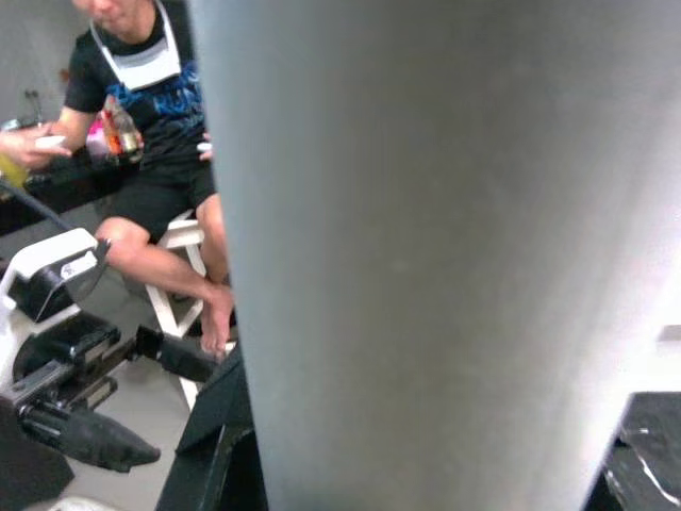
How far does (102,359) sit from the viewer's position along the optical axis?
0.27 meters

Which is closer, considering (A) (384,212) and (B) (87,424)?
(A) (384,212)

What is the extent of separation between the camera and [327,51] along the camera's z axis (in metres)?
0.05

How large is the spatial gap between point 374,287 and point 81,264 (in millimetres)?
249

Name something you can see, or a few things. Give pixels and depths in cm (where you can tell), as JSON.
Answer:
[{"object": "leg", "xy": [136, 252]}, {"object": "person", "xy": [149, 138], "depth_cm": 107.9}]

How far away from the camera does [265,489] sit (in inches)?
2.60

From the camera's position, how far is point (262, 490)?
2.61 inches

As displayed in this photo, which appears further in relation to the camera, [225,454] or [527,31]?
[225,454]

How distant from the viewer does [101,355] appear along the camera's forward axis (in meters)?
0.27

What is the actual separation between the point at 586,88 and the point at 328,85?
0.092 ft

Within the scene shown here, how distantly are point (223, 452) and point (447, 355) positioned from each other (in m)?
0.04

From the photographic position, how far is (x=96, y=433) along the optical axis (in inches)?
9.67

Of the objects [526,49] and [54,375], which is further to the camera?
[54,375]

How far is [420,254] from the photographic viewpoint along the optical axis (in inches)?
1.95

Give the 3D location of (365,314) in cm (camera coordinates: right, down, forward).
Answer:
(0.3, 0.8, 5.3)

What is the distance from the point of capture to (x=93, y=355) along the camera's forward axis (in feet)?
0.85

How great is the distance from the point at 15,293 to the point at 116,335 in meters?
0.06

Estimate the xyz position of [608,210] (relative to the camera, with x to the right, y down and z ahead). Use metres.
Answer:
(0.030, -0.005, 0.048)
